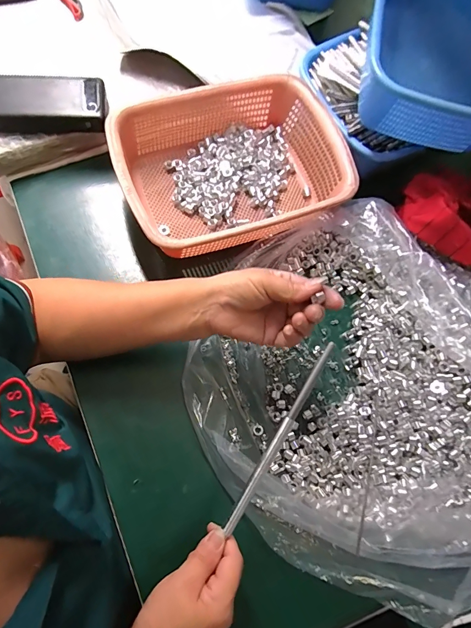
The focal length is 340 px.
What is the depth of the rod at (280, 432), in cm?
33.2
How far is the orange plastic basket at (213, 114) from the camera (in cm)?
46.3
